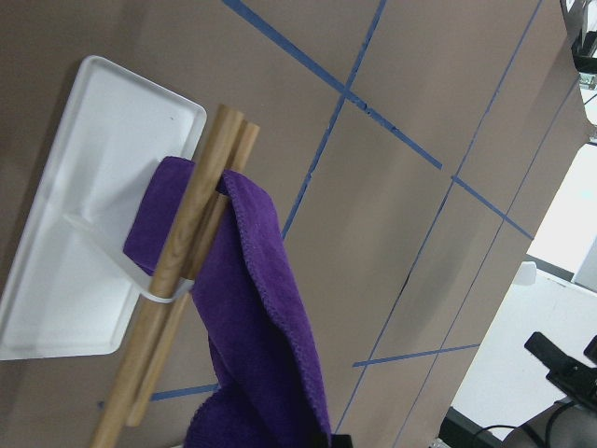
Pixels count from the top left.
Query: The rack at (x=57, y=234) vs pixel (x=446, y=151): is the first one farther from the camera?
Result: No
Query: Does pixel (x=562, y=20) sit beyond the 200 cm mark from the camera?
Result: No
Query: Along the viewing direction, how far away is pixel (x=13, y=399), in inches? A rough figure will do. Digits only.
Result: 14
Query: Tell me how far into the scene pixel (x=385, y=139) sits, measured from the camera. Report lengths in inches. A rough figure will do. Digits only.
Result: 24
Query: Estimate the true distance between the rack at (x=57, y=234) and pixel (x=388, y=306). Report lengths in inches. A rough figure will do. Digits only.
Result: 25
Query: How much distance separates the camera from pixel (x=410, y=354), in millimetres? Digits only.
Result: 1032
